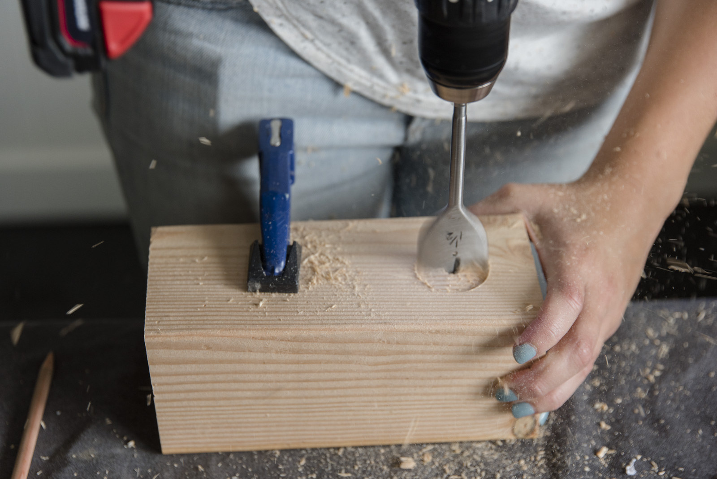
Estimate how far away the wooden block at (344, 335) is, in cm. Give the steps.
Endpoints: (144, 330), (536, 315)
Actual span: about 20.6 cm
Apparent span = sqrt((536 - 144)^2 + (330 - 315)^2) = 392 px
Focal length: about 1630 px
Distance = focal length * actual span / apparent span = 1630 * 20.6 / 392 = 85.7 cm
